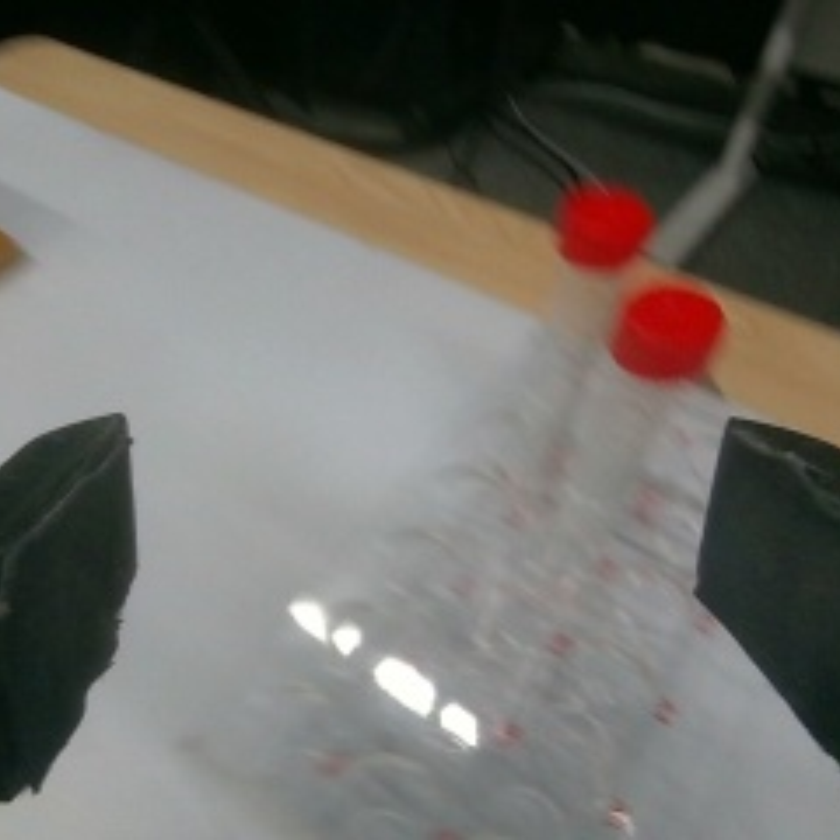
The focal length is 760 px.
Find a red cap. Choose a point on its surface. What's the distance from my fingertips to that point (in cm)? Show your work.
Where the fingertips would meet: at (402, 463), depth ≈ 11.2 cm
Red cap: at (670, 327), depth ≈ 14.8 cm
Forward = object depth − fingertip depth = 14.8 − 11.2 = 3.6 cm
Right of the fingertips ≈ 5.5 cm
Down from the fingertips ≈ -2.4 cm
Straight-line distance = √(forward² + right² + down²) = √(3.6² + 5.5² + (-2.4)²) = 7.0 cm
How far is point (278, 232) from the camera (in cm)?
38.7
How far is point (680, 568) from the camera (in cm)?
25.2
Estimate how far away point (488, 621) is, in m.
0.240
